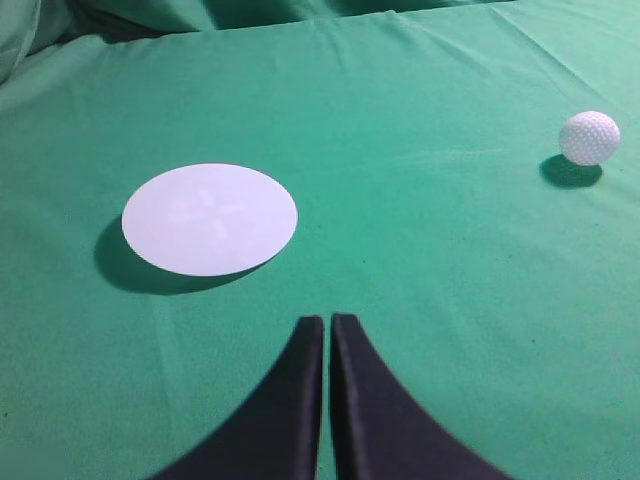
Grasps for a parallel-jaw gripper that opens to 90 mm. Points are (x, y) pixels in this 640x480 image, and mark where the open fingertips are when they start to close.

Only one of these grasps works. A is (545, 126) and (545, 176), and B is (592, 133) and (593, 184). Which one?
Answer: B

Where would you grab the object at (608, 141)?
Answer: [[536, 157], [635, 156]]

